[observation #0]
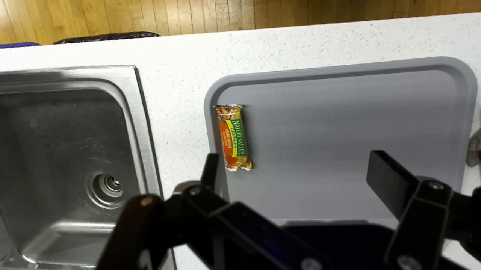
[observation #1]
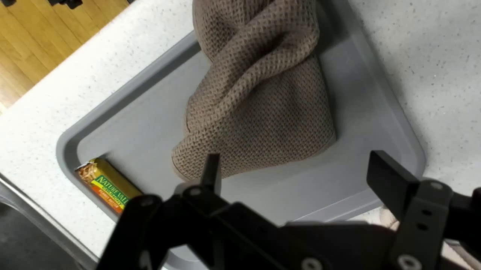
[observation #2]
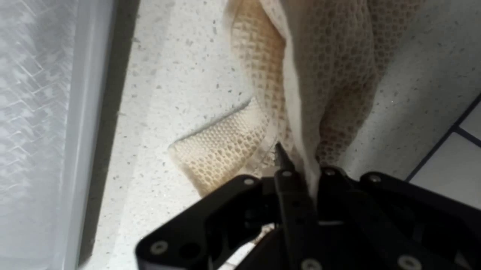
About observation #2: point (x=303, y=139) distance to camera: 131 mm
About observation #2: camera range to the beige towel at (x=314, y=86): 132 mm
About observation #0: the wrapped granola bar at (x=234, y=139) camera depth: 462 mm
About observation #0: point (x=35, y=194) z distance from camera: 738 mm
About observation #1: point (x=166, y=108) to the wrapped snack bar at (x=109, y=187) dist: 140 mm
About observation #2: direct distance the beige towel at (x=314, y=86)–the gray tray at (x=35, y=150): 181 mm
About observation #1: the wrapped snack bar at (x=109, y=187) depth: 372 mm
